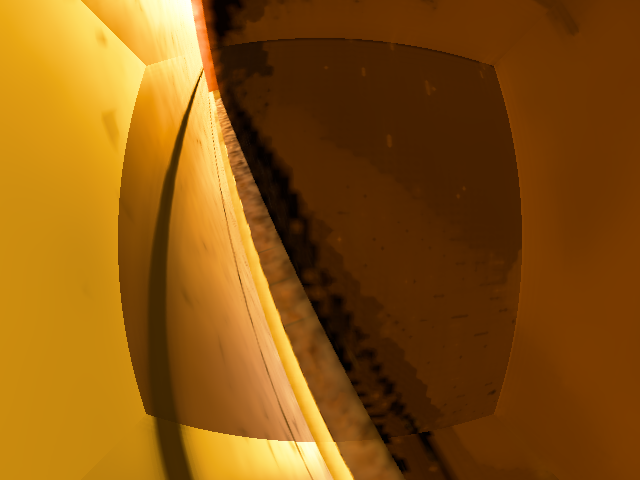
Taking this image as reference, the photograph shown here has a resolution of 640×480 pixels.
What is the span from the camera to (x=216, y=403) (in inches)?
2.78

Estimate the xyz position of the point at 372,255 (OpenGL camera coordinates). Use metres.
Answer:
(0.036, -0.011, -0.176)

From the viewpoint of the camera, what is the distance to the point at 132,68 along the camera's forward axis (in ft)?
0.245

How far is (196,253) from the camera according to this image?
130 mm

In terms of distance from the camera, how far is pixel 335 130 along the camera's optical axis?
0.161 m

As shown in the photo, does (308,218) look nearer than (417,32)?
No

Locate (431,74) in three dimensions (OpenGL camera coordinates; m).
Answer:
(0.039, 0.058, -0.071)

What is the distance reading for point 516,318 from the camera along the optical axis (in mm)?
70

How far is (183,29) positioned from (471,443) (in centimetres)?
71.1

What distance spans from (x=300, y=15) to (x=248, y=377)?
9.57 inches

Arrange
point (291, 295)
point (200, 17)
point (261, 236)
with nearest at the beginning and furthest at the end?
1. point (291, 295)
2. point (261, 236)
3. point (200, 17)

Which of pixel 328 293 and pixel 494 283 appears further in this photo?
pixel 328 293

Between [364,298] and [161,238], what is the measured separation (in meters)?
0.178

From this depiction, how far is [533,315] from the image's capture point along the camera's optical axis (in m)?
0.062

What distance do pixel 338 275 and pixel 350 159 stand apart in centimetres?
15.2

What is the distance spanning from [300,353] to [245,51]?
1.989 feet

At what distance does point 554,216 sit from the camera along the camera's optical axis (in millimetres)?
48

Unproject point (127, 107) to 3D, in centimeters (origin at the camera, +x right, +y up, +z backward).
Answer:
(-7.3, 5.0, -6.9)

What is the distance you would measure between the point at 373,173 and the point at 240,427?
138 mm

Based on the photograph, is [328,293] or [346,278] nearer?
[346,278]

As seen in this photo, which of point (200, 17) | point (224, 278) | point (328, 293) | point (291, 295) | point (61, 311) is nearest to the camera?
point (61, 311)

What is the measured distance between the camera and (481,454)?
9.7 centimetres

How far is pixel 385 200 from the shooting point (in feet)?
0.443
